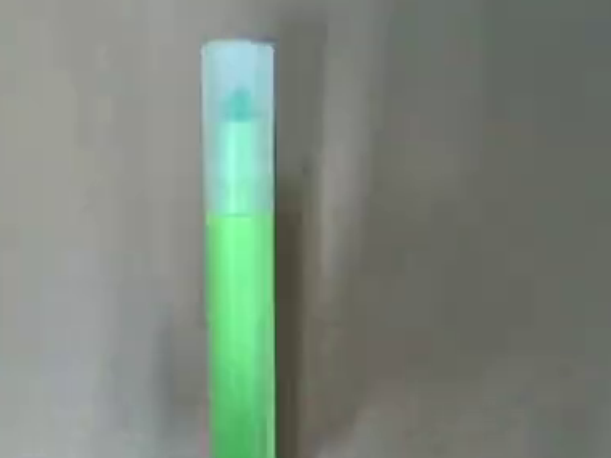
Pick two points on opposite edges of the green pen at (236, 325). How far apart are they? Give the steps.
True size ≈ 1.5 cm
Endpoints: (206, 325), (273, 325)
Size in the image = 273 - 206 = 67 px
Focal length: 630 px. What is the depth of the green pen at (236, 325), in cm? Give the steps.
Distance = focal length · true size / size in the image = 630 · 1.5 / 67 = 14.1 cm
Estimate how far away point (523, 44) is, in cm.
16.5
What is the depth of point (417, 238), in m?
0.176
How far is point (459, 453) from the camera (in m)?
0.185
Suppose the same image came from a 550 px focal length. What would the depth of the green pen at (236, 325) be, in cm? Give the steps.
Distance = focal length · true size / size in the image = 550 · 1.5 / 67 = 12.3 cm
